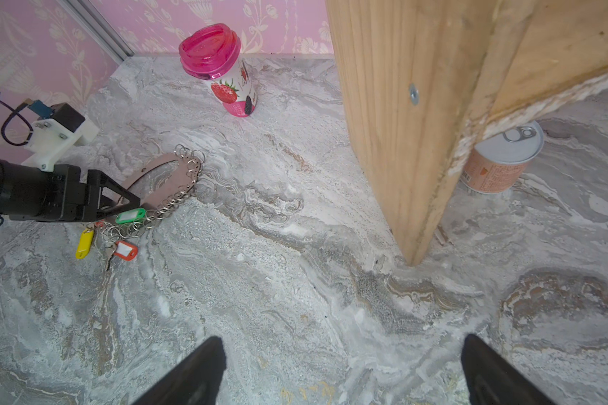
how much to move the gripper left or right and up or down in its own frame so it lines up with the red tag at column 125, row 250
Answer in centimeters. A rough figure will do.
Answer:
32 centimeters to the left; 13 centimeters down
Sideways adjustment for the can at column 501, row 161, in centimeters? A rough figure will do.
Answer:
18 centimeters to the right
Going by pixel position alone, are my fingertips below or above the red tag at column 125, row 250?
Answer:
below
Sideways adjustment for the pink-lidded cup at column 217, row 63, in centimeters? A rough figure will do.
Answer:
18 centimeters to the left
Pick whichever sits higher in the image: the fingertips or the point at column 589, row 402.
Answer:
the fingertips
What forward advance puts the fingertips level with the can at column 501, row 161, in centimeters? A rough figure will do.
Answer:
19 centimeters
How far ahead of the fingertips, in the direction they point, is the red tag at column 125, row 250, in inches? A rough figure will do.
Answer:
10 inches
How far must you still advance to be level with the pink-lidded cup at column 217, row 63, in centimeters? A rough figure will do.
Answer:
35 centimeters
